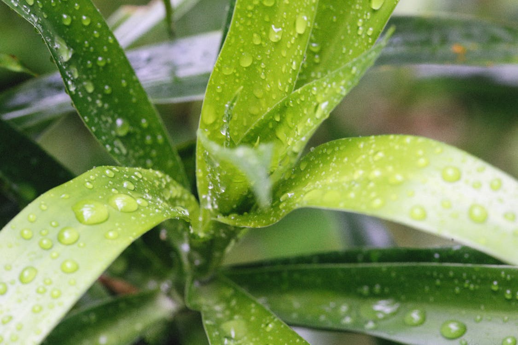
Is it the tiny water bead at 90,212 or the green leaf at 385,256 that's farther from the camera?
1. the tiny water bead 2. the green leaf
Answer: 2. the green leaf
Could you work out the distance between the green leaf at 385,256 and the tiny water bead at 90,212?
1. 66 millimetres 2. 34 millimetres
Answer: 1. 66 millimetres
